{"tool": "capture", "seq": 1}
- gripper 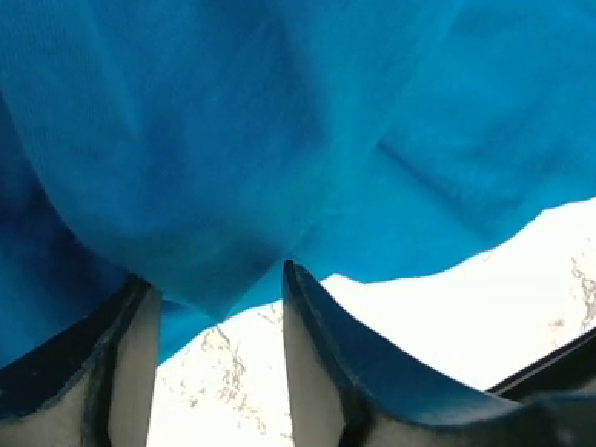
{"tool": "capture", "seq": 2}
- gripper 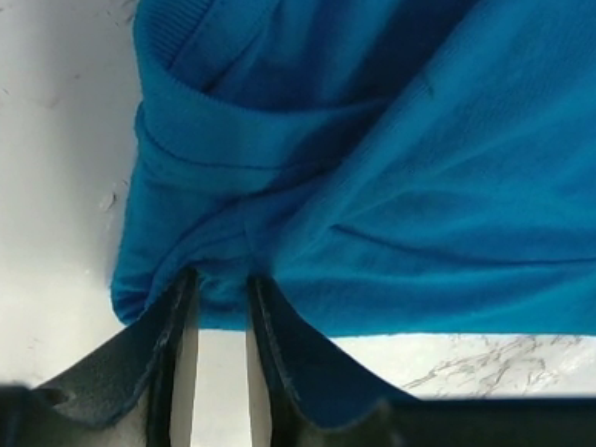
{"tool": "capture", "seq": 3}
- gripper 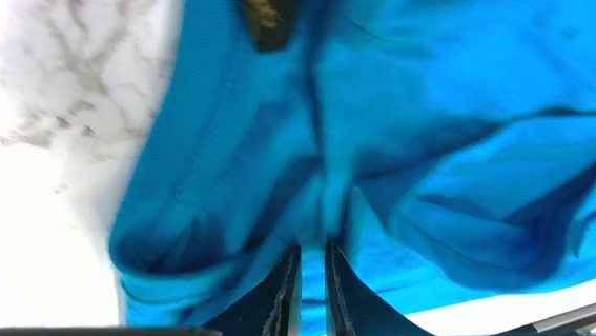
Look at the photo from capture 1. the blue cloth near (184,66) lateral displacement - 0.7 cm to the left
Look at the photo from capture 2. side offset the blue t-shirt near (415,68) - 3.8 cm to the right
